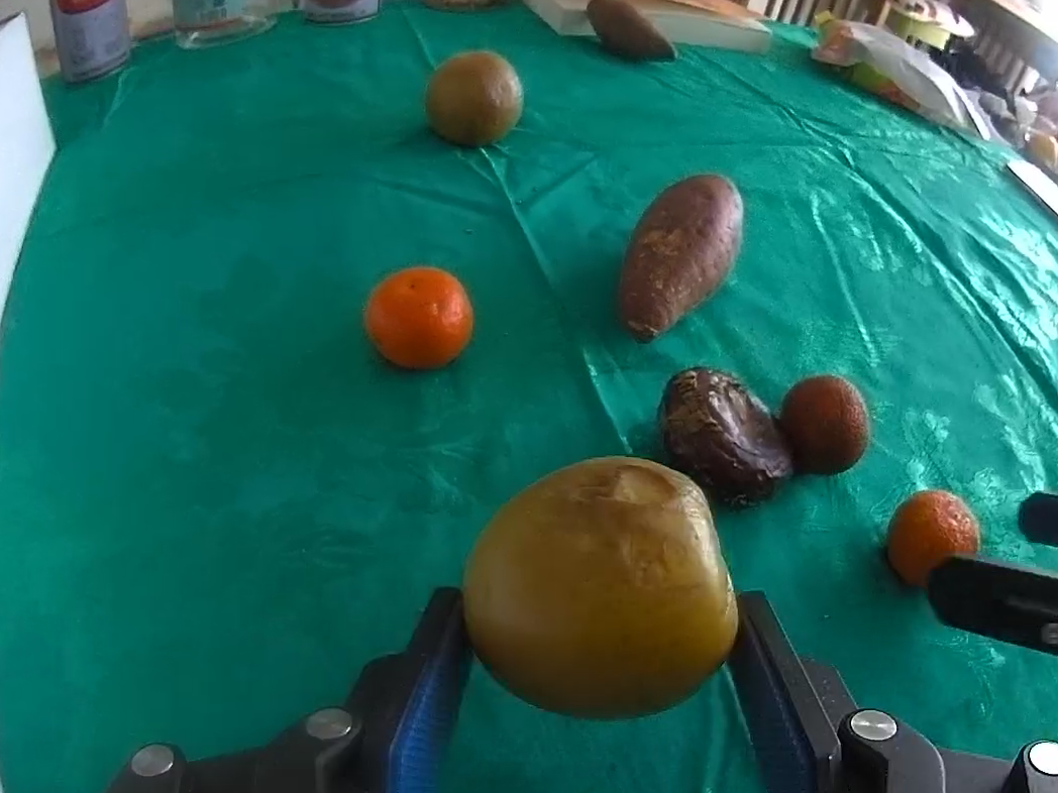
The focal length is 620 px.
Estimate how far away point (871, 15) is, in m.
1.50
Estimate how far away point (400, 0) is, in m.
0.43
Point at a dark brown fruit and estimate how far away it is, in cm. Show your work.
Pixel: (719, 434)
Edges: (667, 384), (774, 491)
Span in pixels = sqrt((774 - 667)^2 + (491 - 384)^2) = 151 px
True span: about 4.3 cm
Distance = focal length * true span / span in pixels = 620 * 4.3 / 151 = 17.7 cm
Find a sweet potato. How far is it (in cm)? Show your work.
Pixel: (680, 256)
Edges: (637, 225), (718, 287)
Span in pixels = sqrt((718 - 637)^2 + (287 - 225)^2) = 102 px
True span: about 3.6 cm
Distance = focal length * true span / span in pixels = 620 * 3.6 / 102 = 21.9 cm
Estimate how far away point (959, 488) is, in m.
0.21
